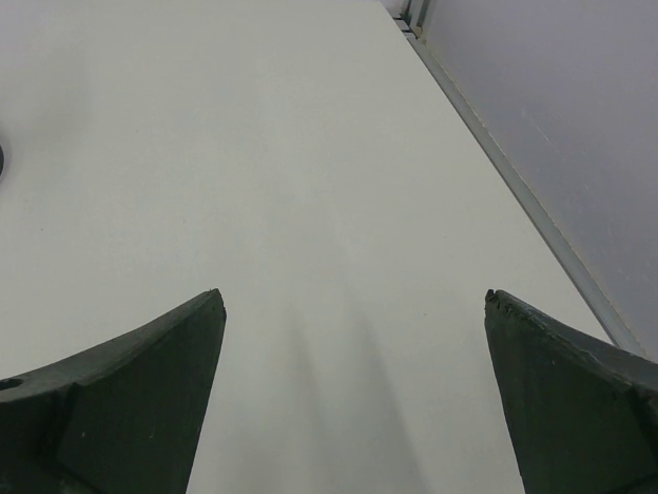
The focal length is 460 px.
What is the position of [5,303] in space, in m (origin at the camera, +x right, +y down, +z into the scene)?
(-0.162, 0.028, 0.239)

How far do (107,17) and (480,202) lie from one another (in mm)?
368

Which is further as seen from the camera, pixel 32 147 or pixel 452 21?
pixel 452 21

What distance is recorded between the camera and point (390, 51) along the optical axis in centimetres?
46.4

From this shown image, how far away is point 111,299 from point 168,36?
0.28 meters

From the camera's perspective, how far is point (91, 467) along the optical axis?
7.7 centimetres

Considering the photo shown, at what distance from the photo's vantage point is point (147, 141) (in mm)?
327

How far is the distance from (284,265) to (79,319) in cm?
11.0

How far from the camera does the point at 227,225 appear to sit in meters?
0.29

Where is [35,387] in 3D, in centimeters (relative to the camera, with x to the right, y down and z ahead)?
(-4.6, 2.2, 7.5)

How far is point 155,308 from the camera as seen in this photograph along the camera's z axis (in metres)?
0.25

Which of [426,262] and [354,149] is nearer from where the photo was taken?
[426,262]

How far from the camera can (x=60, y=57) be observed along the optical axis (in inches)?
14.72

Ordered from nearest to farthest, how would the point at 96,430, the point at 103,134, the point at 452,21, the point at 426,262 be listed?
the point at 96,430 → the point at 426,262 → the point at 103,134 → the point at 452,21

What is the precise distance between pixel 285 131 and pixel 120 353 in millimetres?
285

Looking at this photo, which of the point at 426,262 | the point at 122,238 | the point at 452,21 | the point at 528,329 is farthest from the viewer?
the point at 452,21

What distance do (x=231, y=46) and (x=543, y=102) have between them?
0.28 metres

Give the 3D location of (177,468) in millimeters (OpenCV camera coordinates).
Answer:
(-37, 54, 113)

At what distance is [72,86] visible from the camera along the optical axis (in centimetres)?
35.4

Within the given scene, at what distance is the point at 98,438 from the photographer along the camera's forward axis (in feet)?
0.26

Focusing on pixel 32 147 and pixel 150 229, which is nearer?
pixel 150 229

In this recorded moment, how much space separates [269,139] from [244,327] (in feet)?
0.52

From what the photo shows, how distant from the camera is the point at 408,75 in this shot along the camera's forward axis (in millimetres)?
439
